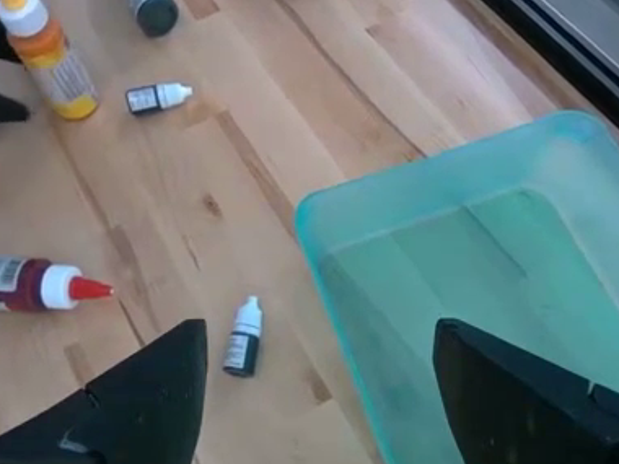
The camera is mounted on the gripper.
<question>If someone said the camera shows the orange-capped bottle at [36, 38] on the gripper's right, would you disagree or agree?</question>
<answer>disagree</answer>
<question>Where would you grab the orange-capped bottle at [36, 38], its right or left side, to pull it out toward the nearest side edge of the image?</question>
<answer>left</answer>
